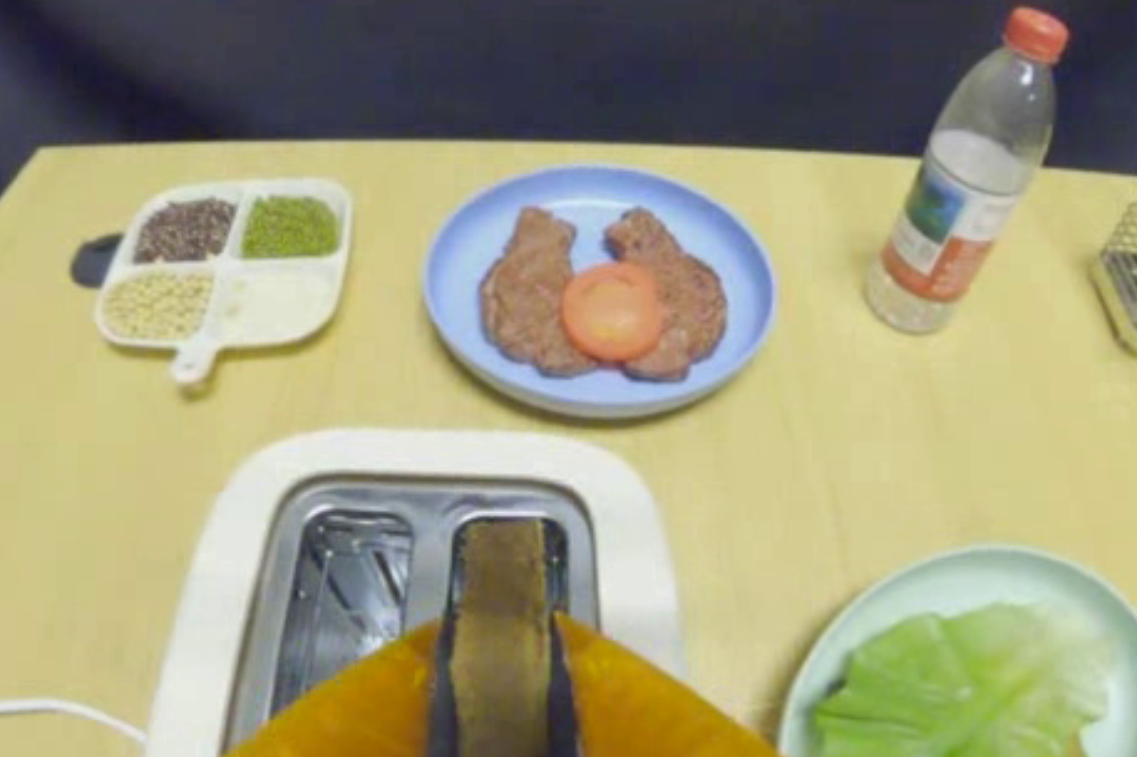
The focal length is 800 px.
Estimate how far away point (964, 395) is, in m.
0.421
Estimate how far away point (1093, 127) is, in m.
0.718
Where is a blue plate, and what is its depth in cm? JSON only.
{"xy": [587, 192], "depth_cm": 53.1}
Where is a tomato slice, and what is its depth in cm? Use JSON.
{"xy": [609, 304], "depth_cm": 44.1}
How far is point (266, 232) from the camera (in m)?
0.501
